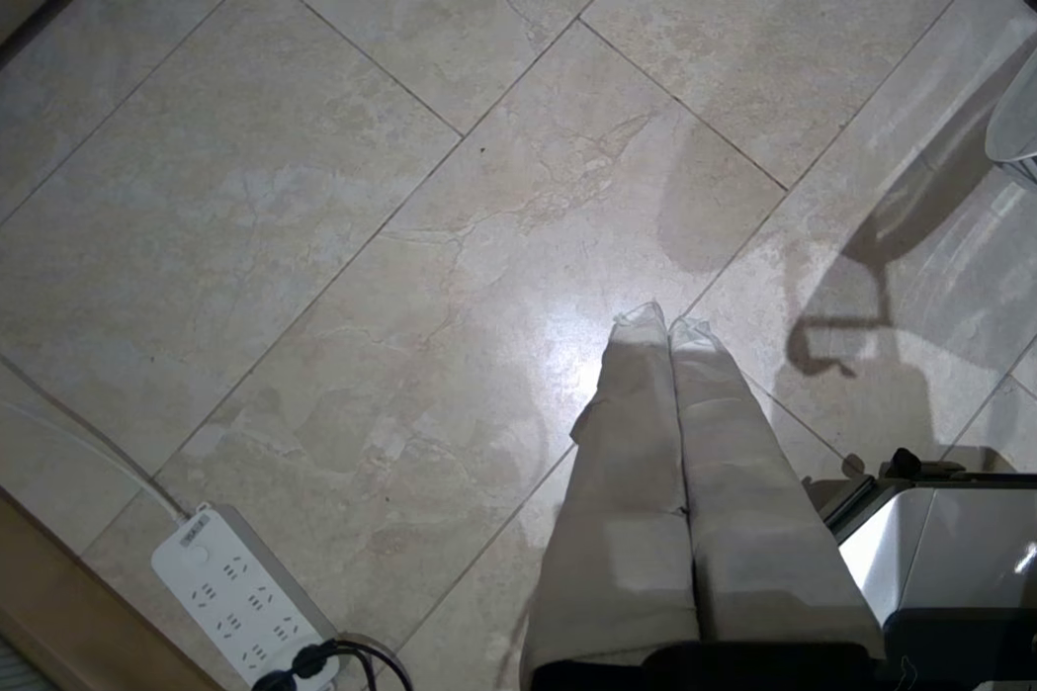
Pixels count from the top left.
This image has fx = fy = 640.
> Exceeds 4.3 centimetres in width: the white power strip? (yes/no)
Yes.
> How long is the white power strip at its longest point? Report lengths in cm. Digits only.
19.2
